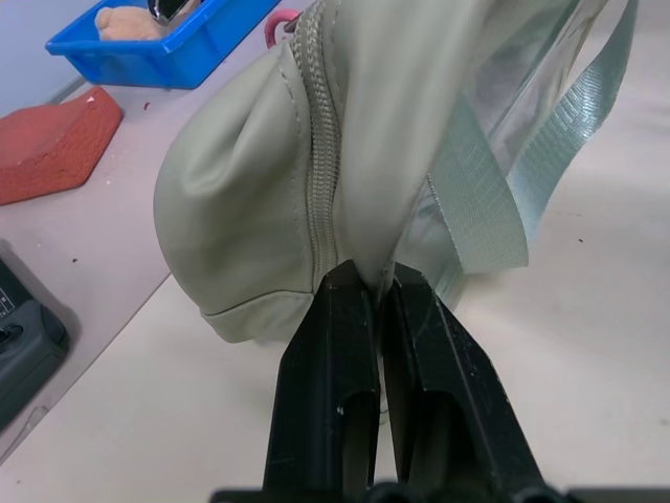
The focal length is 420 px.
Answer this for the image: the point at column 539, row 305 closer to the camera than the point at column 182, row 376?
Answer: yes
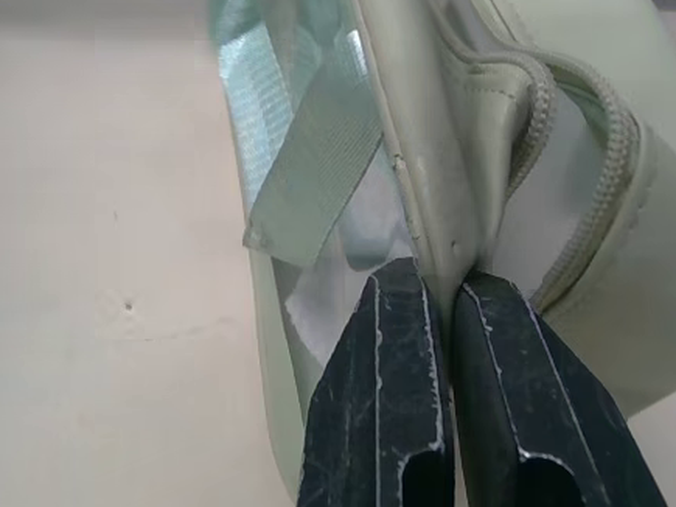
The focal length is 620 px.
Answer this for the image: the point at column 359, row 139 closer to the camera than the point at column 167, row 150?
Answer: yes
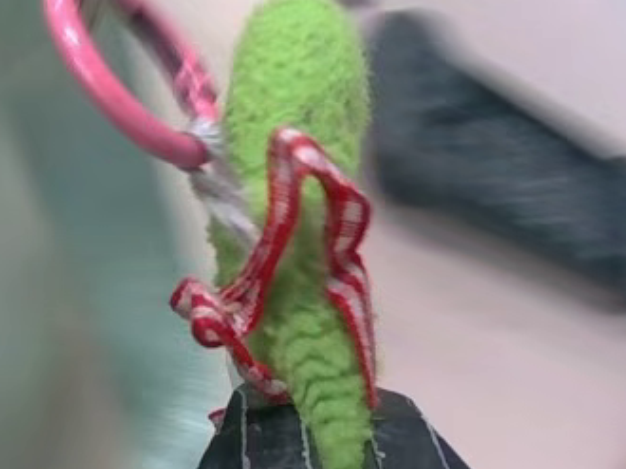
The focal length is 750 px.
Answer this for the image: the point at column 359, row 128 closer to the camera than the point at column 545, row 124?
Answer: yes
